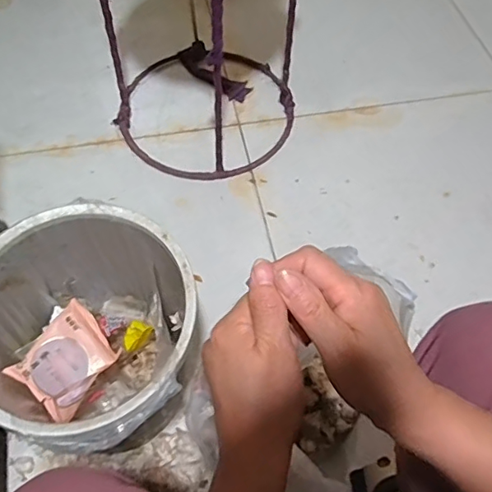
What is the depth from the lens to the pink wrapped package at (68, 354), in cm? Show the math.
Edge pixels: (101, 327), (34, 397)
Physical size across the line of sight: about 11.2 cm
Size in the image = sqrt((101 - 34)^2 + (397 - 327)^2) = 97 px
Focal length: about 520 px
Distance from the camera = focal length * physical size / size in the image = 520 * 11.2 / 97 = 60.0 cm
